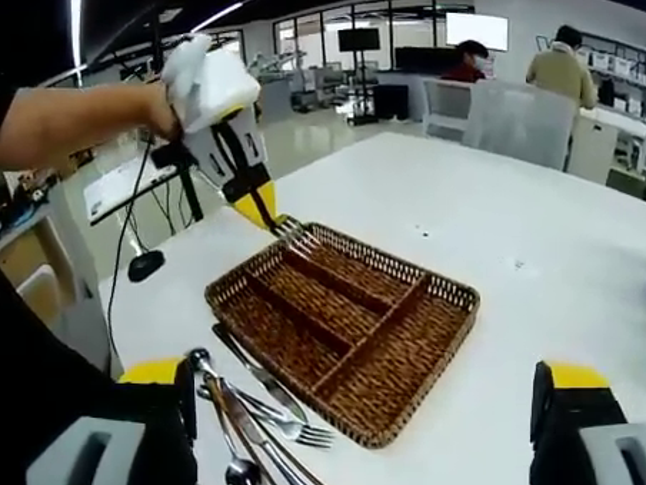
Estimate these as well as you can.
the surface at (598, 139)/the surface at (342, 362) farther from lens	surface at (598, 139)
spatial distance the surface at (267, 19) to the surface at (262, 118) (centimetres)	310
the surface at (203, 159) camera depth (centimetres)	27
